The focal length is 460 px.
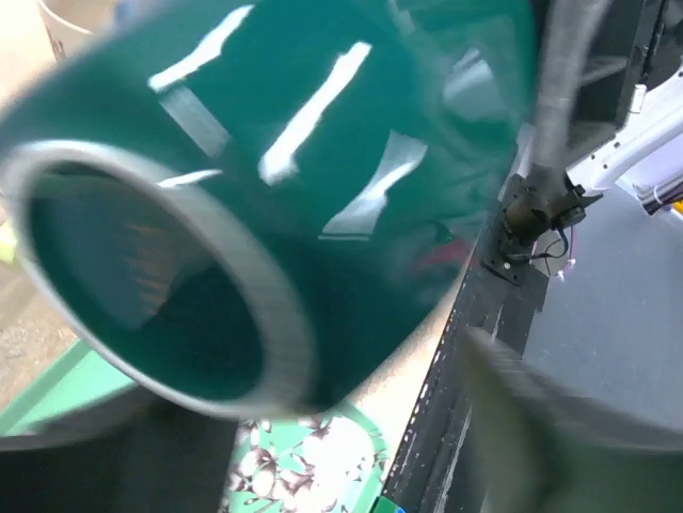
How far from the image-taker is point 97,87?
61 mm

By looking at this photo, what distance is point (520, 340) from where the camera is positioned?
1.937ft

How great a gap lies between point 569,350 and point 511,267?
139mm

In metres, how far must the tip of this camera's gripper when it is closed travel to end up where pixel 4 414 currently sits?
0.376

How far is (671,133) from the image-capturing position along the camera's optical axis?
47.8 cm

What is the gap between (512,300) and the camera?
0.615 metres

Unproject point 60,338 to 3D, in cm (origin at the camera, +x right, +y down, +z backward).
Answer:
(-24.9, 7.3, -42.8)

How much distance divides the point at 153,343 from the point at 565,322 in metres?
0.662

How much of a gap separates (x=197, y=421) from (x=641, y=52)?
17.9cm

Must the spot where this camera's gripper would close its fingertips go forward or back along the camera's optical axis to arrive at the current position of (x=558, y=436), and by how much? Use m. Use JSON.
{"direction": "back", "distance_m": 0.064}

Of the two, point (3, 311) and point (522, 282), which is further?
point (522, 282)

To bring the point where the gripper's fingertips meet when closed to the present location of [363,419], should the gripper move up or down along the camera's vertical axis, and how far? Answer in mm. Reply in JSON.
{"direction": "down", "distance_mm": 145}

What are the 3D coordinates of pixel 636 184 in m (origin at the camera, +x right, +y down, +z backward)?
(0.564, -0.138, -0.827)

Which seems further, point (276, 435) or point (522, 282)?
point (522, 282)

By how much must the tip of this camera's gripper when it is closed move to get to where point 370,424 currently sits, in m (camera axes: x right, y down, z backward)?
(0.026, 0.151, -0.330)

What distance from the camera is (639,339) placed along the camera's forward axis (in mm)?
672

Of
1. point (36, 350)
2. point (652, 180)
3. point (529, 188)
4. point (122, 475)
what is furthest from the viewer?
point (652, 180)

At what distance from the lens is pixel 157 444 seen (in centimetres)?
10.0

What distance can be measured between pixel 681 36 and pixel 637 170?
65.9 centimetres

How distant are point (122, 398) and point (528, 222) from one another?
2.095 feet

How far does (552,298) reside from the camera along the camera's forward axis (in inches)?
25.30

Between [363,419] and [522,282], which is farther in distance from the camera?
[522,282]

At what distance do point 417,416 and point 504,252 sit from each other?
27.2cm

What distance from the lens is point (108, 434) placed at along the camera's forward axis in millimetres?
83

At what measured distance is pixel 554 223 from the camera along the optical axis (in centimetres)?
61.0

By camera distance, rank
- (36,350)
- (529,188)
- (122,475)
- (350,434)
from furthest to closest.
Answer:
(529,188) → (350,434) → (36,350) → (122,475)

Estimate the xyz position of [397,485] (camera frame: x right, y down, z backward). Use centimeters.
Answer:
(5.8, 23.6, -46.5)
